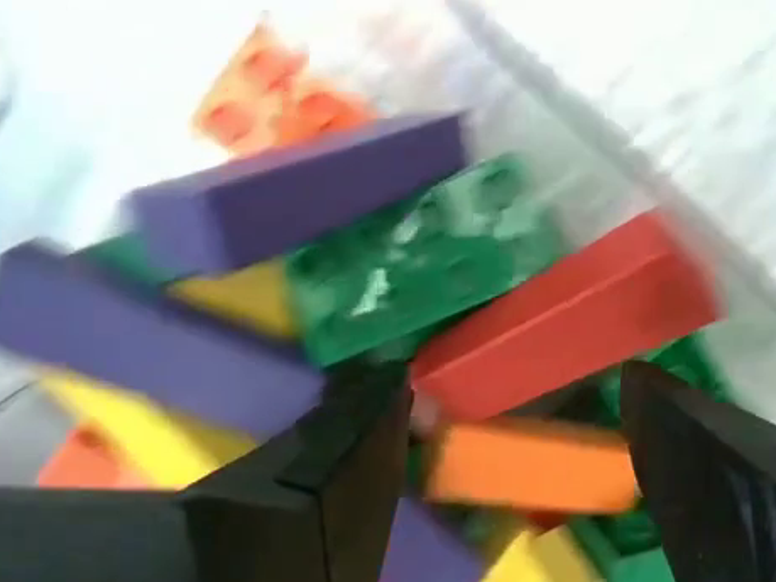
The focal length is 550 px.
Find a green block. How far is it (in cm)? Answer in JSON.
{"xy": [438, 252], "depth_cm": 13.6}
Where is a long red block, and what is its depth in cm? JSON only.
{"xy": [622, 296], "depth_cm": 12.1}
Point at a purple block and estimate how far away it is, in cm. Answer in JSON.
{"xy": [100, 327], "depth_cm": 12.9}
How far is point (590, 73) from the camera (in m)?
0.185
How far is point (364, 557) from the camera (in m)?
0.077
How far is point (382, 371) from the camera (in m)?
0.100
